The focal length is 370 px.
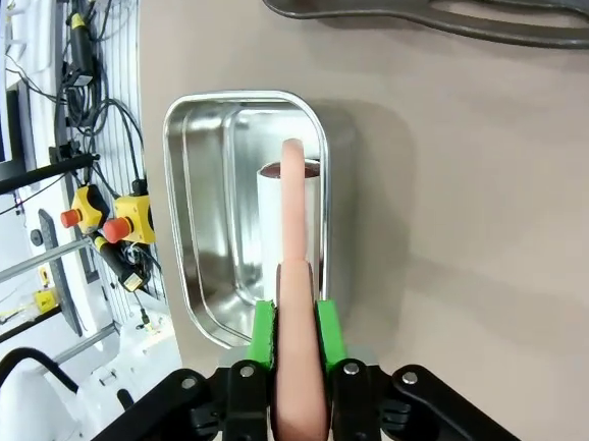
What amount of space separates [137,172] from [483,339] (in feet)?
1.980

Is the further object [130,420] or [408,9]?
[408,9]

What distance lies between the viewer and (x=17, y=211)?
1167mm

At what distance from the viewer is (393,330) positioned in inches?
9.78

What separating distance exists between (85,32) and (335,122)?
67.0cm

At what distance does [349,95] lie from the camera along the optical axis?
21.8 centimetres

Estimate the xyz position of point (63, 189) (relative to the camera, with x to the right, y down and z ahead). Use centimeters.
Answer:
(-58.4, -8.0, 80.5)

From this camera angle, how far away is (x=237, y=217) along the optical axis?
29.9cm

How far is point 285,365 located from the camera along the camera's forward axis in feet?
0.366

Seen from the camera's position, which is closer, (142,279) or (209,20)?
(209,20)

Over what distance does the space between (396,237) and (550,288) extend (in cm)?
10.3

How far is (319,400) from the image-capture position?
10.0 centimetres

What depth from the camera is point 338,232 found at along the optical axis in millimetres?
212

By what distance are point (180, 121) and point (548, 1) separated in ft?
0.771

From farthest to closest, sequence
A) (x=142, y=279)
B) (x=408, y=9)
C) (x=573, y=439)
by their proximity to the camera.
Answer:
(x=142, y=279)
(x=573, y=439)
(x=408, y=9)

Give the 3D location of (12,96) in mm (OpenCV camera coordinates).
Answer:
(-890, -397, 871)

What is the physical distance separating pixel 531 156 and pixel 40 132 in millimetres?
1051

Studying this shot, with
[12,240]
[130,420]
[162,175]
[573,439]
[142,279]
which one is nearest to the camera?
[130,420]

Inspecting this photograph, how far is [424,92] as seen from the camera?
0.191 meters

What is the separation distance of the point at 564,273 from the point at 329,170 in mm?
147

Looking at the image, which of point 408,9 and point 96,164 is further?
point 96,164

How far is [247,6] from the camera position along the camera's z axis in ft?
0.785

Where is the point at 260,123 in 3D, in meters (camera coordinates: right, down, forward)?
(-0.025, -0.070, 0.259)
